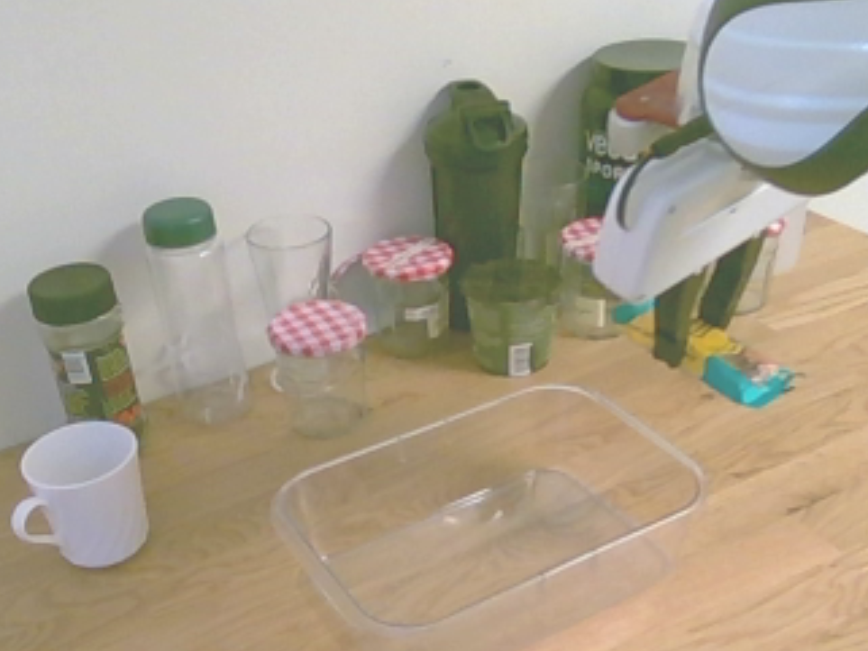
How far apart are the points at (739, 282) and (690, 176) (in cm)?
14.9
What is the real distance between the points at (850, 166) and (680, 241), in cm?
17.0
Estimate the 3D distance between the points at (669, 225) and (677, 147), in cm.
4.1
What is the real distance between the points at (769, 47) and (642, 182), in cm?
14.4
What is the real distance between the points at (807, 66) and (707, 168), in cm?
16.2
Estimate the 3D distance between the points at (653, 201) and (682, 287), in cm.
10.5
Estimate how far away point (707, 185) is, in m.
0.57
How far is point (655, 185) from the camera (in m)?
0.56
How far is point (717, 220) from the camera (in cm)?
60.2
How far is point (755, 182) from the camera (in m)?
0.61
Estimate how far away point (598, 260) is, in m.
0.60
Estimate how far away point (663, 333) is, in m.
0.70
